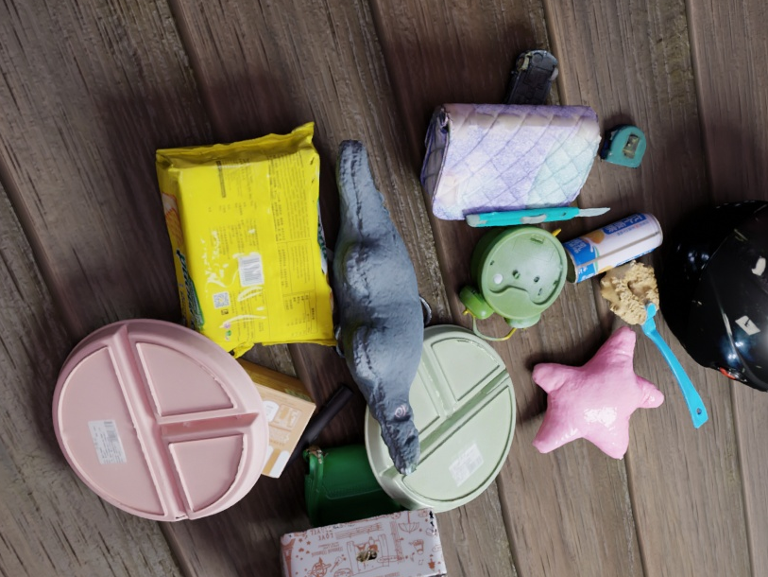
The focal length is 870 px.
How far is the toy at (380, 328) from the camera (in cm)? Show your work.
Edges: (363, 144), (395, 468)
Real span across the view ≈ 35.2 cm
Apparent span = √((395 − 363)² + (468 − 144)²) = 326 px
Distance = focal length × real span / apparent span = 870 × 35.2 / 326 = 93.9 cm
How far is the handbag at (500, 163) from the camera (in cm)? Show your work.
Edges: (424, 156), (598, 155)
Real span across the view ≈ 19.8 cm
Apparent span = √((598 − 424)² + (156 − 155)²) = 174 px
Distance = focal length × real span / apparent span = 870 × 19.8 / 174 = 99.0 cm
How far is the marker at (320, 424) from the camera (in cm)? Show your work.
Edges: (352, 389), (284, 468)
Real span across the view ≈ 12.3 cm
Apparent span = √((352 − 284)² + (468 − 389)²) = 104 px
Distance = focal length × real span / apparent span = 870 × 12.3 / 104 = 102.9 cm
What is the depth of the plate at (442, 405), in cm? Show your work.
Edges: (438, 325), (438, 513)
Real span across the view ≈ 22.9 cm
Apparent span = 513 − 325 = 188 px
Distance = focal length × real span / apparent span = 870 × 22.9 / 188 = 106.0 cm
